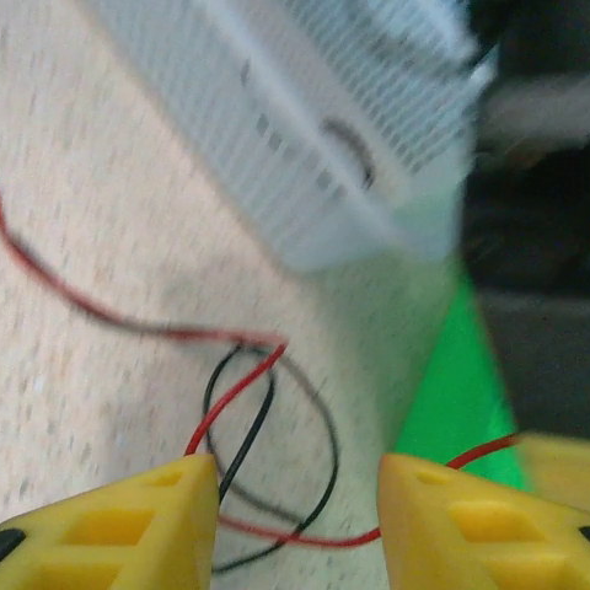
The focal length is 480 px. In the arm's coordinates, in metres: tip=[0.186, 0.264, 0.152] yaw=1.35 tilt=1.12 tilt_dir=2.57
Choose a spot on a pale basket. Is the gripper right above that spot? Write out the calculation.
Pale basket: at (314, 137)
Spot straight below the gripper: (96, 536)
Offset right in the image ≈ 0.032 m
Offset up in the image ≈ 0.151 m
Image right, in the arm's axes = (cos(yaw), sin(yaw)) = (cos(1.35), sin(1.35)) = (0.219, 0.976)
Image up, in the arm's axes = (-sin(yaw), cos(yaw)) = (-0.976, 0.219)
Move = offset right × image right + offset up × image up = 0.032 × (0.219, 0.976) + 0.151 × (-0.976, 0.219) = (-0.140, 0.064) m
Target = tip + move = (0.186, 0.264) + (-0.140, 0.064) = (0.046, 0.328) m
Distance to move = √((-0.140)² + 0.064²) = 0.154 m
Lined up (within 0.02 m)? 0.154 ≥ 0.02, so no
